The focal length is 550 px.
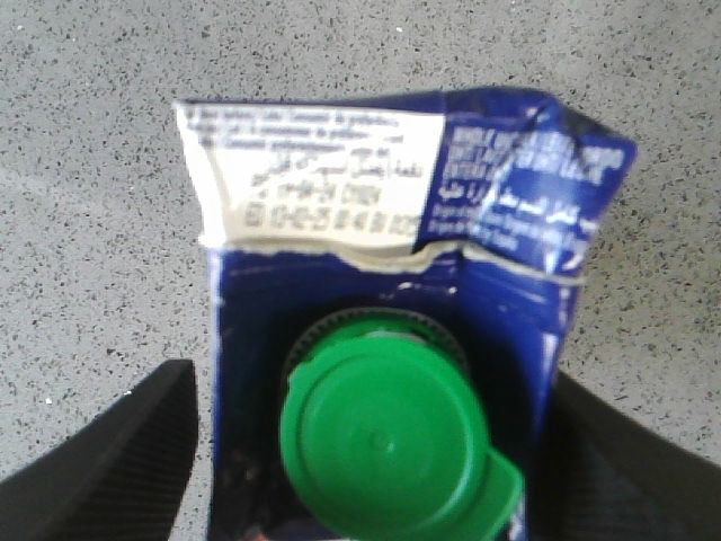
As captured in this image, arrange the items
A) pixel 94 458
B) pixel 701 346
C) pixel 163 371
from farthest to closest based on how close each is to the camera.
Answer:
1. pixel 701 346
2. pixel 163 371
3. pixel 94 458

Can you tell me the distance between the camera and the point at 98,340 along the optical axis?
28.6cm

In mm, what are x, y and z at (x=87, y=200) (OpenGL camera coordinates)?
(-144, 24, -292)

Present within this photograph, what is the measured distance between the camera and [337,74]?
0.969 ft

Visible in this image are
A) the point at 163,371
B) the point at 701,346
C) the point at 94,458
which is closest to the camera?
the point at 94,458

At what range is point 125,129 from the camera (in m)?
0.295

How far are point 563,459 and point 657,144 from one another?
25.1 cm

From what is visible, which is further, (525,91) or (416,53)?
(416,53)

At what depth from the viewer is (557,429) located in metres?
0.088

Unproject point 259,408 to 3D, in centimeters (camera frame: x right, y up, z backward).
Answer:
(-1.7, -2.8, -9.5)

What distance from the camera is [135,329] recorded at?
11.26 inches

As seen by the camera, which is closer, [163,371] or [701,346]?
[163,371]

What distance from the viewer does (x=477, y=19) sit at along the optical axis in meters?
0.296

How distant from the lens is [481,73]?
0.293 metres

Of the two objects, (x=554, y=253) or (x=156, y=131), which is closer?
(x=554, y=253)

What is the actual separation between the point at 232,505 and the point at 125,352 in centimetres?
21.5

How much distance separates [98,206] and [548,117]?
0.266 m

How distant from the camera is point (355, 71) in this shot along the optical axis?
29.5 cm

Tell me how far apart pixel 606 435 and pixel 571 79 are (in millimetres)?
253

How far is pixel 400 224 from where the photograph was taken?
0.091 m

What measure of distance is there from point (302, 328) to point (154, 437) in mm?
29

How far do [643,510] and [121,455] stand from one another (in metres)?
0.068

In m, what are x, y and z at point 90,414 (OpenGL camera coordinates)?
(-0.138, -0.086, -0.284)
